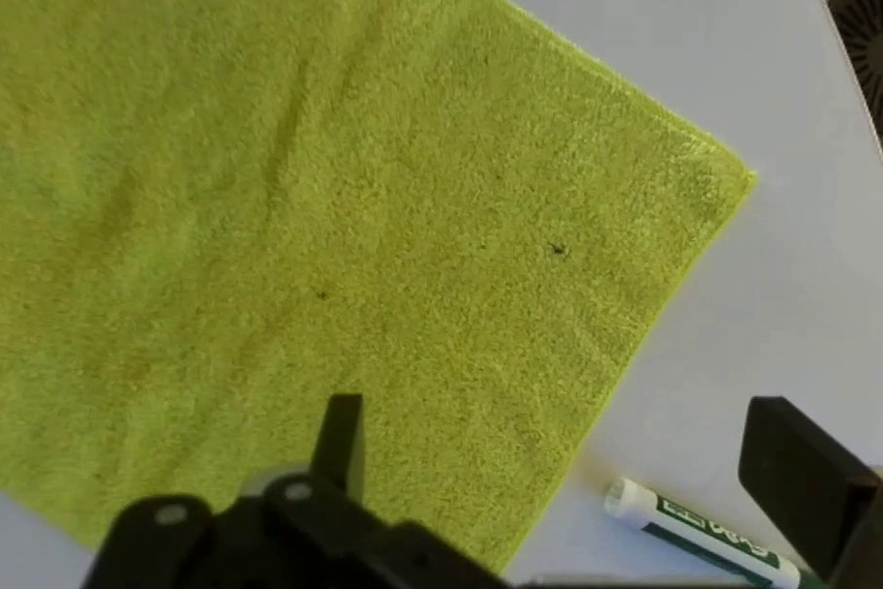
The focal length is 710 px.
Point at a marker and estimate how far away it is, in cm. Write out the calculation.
Pixel: (705, 536)
Endpoints: (607, 492), (802, 582)
Span in the image = sqrt((802 - 607)**2 + (582 - 492)**2) = 215 px
Actual span ~ 9.5 cm
Depth = focal length * actual span / span in the image = 710 * 9.5 / 215 = 31.4 cm
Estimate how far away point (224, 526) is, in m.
0.112
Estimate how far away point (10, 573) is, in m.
0.333
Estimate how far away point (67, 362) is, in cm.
32.4
